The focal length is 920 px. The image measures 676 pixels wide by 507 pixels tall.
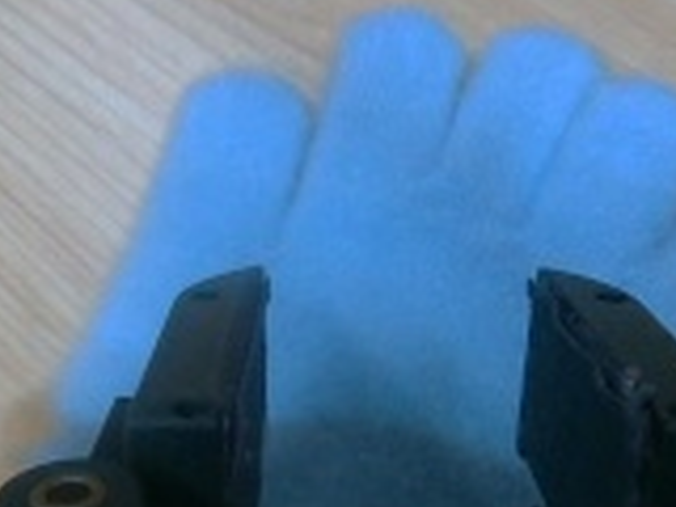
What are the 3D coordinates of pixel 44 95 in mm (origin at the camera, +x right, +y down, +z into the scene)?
(-47, -25, 147)

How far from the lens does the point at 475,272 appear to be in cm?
10.4

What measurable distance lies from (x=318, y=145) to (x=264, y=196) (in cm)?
1.0

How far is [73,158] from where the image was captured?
14.2 centimetres

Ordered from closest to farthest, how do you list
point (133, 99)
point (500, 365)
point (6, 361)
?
1. point (500, 365)
2. point (6, 361)
3. point (133, 99)

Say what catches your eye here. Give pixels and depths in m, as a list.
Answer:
- blue glove (428, 352): 0.098 m

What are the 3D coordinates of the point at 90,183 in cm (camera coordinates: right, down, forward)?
(-3.8, -1.1, 14.0)

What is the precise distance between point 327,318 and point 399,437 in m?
0.016

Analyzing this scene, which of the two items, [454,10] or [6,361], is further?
[454,10]

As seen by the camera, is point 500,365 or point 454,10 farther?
point 454,10

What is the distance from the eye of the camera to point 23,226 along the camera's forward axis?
137 millimetres

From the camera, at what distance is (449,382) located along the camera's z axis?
0.317ft

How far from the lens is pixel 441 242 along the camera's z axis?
0.107m

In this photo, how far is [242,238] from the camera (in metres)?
0.115

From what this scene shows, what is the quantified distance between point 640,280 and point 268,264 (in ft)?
0.146

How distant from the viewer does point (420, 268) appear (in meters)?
0.104

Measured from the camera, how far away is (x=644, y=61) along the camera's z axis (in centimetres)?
15.7
